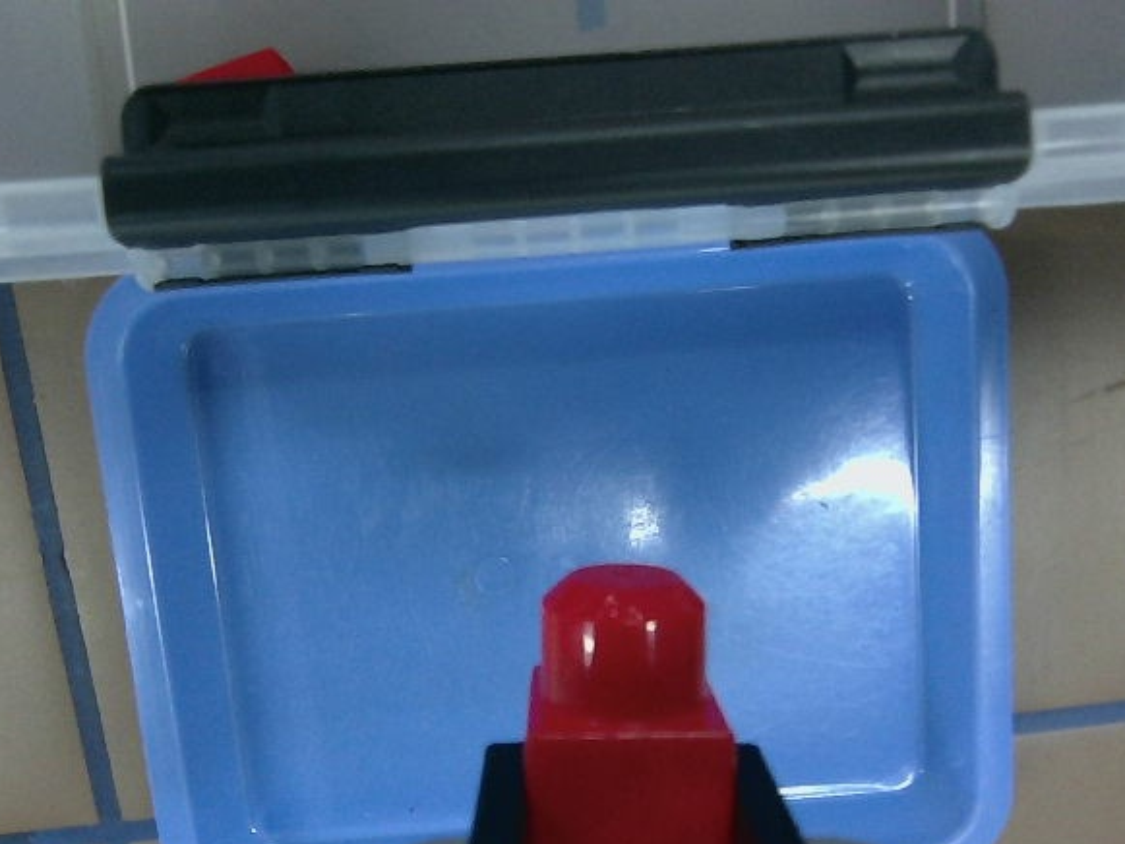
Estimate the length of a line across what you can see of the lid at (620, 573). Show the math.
Actual size ~ 33.4 cm
Edge pixels: (124, 600), (1007, 552)
Size in the image = sqrt((1007 - 124)**2 + (600 - 552)**2) = 884 px
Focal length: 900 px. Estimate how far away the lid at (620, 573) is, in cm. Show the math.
Distance = focal length * actual size / size in the image = 900 * 33.4 / 884 = 34.0 cm
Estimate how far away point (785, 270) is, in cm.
34.4
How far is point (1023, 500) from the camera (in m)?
0.363
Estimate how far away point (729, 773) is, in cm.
13.8
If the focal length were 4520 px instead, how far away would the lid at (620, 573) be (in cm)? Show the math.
Distance = focal length * actual size / size in the image = 4520 * 33.4 / 884 = 170.8 cm
